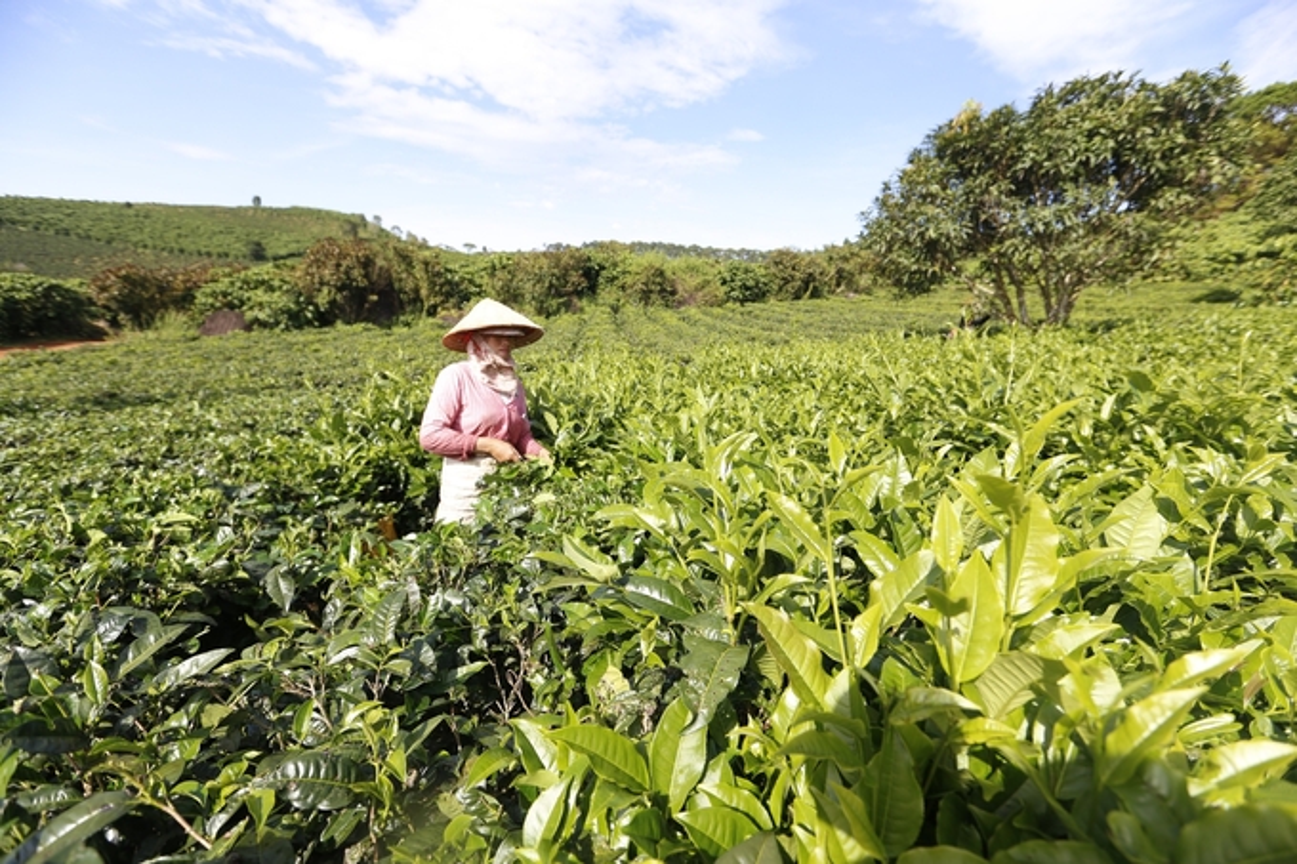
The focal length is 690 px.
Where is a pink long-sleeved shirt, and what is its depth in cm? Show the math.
Location: (473, 416)
Edges: (428, 407), (531, 428)
Apparent size = √((531 - 428)² + (428 - 407)²) = 105 px
Real size ≈ 42.1 cm
Distance = focal length × real size / apparent size = 690 × 42.1 / 105 = 276.7 cm
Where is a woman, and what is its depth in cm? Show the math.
Location: (479, 407)
Edges: (456, 521), (500, 304)
Apparent size = √((500 - 456)² + (521 - 304)²) = 221 px
Real size ≈ 89.4 cm
Distance = focal length × real size / apparent size = 690 × 89.4 / 221 = 279.1 cm
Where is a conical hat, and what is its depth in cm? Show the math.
Location: (491, 321)
Edges: (441, 338), (538, 325)
Apparent size = √((538 - 441)² + (338 - 325)²) = 98 px
Real size ≈ 40.4 cm
Distance = focal length × real size / apparent size = 690 × 40.4 / 98 = 284.4 cm
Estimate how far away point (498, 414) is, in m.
2.795
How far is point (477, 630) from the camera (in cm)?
140.7
